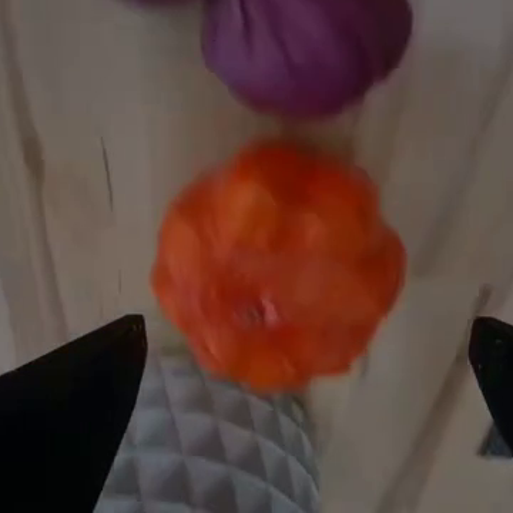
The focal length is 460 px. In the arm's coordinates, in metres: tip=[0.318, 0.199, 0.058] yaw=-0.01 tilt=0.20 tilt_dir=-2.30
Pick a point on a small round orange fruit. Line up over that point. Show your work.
Small round orange fruit: pixel (277, 264)
Where the gripper would land: (322, 300)
Offset right in the picture ~ -0.013 m
Offset up in the picture ~ 0.010 m
Picture right, in the arm's axes = (cos(yaw), sin(yaw)) = (cos(-0.01), sin(-0.01)) = (1.000, -0.010)
Picture up, in the arm's axes = (-sin(yaw), cos(yaw)) = (0.010, 1.000)
Move = offset right * picture right + offset up * picture up = -0.013 * (1.000, -0.010) + 0.010 * (0.010, 1.000) = (-0.013, 0.010) m
Goal = tip + move = (0.318, 0.199) + (-0.013, 0.010) = (0.305, 0.209) m
Length of the move = sqrt((-0.013)**2 + 0.010**2) = 0.016 m
Lined up before the move (within 0.02 m)? 0.016 < 0.02, so yes
